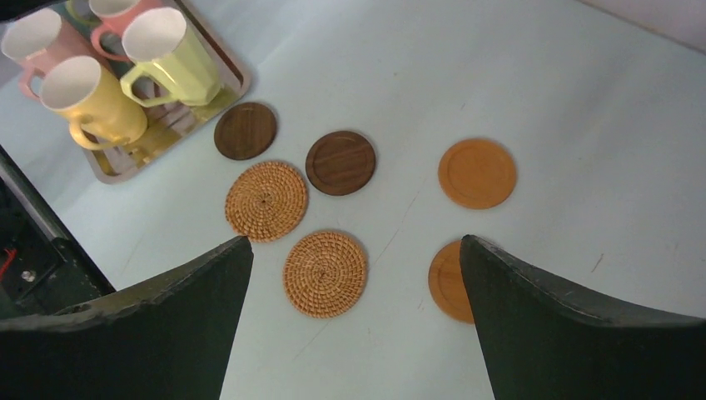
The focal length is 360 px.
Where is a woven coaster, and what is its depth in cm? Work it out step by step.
Location: (325, 274)
Opposite edges: (325, 232), (325, 317)
Size in pixels = 317 − 232 = 85 px
True size ≈ 9.8 cm
Depth = focal length × true size ÷ size in pixels = 360 × 9.8 ÷ 85 = 41.5 cm
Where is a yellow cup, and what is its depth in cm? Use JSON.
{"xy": [82, 95], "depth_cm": 45.2}
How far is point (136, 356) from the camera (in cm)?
7.4
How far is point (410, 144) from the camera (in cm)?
45.7
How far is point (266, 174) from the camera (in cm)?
46.9
